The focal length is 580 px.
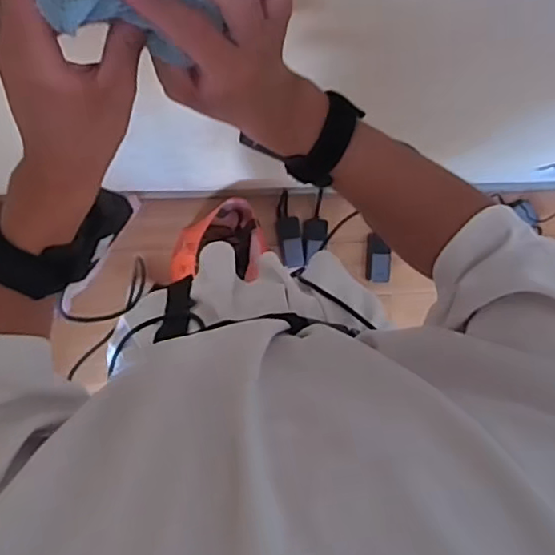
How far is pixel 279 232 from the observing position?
1484mm

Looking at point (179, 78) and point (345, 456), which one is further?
point (179, 78)

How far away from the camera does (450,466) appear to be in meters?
0.261

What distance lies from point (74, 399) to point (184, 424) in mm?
108

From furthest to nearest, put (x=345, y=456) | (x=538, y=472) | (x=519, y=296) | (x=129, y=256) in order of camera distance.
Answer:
(x=129, y=256) > (x=519, y=296) > (x=345, y=456) > (x=538, y=472)

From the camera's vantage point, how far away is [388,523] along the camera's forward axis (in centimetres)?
24.3

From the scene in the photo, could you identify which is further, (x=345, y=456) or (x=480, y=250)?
(x=480, y=250)

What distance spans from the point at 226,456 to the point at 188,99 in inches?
8.00

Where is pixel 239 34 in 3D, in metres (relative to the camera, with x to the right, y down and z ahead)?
(-0.019, -0.124, 0.289)

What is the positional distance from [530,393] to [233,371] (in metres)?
0.173

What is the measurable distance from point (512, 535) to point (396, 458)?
0.058 metres

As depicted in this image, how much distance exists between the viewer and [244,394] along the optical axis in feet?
1.085

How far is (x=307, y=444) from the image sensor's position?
28.9 cm

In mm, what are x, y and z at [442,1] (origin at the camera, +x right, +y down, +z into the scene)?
(359, -601, 1211)

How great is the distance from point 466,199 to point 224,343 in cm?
21.0

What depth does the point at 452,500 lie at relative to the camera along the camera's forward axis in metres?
0.247

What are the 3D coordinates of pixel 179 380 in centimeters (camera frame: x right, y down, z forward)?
(-6.1, 6.5, 37.0)

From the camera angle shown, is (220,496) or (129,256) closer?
(220,496)

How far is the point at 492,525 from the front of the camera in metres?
0.235

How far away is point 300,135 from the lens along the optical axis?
381 millimetres

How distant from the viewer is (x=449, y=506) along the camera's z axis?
24.5 centimetres

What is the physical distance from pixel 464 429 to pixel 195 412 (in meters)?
0.140

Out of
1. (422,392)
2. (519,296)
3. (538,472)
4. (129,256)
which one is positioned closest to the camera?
(538,472)
